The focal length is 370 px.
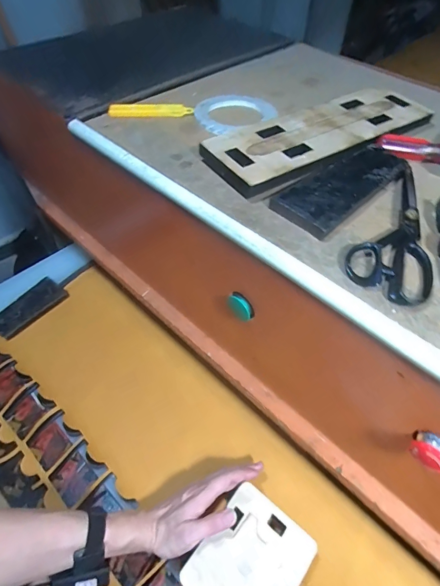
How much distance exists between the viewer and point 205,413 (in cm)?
66.1

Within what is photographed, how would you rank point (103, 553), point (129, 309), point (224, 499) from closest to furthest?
point (103, 553) < point (224, 499) < point (129, 309)

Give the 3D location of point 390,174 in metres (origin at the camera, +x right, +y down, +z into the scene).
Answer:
(0.217, -0.151, 0.467)

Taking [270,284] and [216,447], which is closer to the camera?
[270,284]

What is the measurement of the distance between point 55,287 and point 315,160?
22.99 inches

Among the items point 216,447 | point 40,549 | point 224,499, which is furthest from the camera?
point 216,447

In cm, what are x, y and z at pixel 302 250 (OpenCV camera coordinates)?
(8.8, -4.6, 39.2)

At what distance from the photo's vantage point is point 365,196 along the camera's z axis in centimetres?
43.4

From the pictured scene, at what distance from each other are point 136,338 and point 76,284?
0.186m

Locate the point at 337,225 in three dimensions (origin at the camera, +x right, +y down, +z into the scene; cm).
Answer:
(13.1, -7.6, 41.0)

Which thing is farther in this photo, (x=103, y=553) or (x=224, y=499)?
(x=224, y=499)

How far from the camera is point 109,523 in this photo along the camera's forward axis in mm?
460

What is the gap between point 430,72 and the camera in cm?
156.3

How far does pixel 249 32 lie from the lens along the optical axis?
4.286ft

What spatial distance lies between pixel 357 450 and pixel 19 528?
41.1cm

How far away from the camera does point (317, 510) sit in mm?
554

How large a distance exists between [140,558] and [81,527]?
0.151 m

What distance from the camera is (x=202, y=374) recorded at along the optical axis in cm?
69.5

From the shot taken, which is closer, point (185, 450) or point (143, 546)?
point (143, 546)

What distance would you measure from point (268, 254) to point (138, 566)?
48.6cm

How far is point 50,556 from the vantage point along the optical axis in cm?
40.5

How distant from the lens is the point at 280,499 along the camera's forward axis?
570 mm

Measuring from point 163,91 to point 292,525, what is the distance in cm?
70.0
